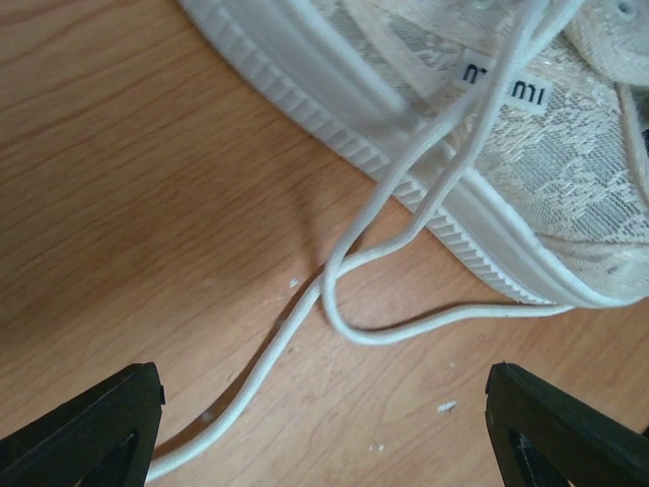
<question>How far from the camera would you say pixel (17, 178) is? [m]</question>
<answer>0.113</answer>
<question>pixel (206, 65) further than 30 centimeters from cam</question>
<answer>no</answer>
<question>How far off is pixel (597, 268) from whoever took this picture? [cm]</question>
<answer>12.9</answer>
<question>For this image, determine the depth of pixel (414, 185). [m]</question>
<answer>0.137</answer>
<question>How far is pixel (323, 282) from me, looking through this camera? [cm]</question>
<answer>14.8</answer>
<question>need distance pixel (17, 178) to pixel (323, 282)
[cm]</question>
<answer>10.1</answer>
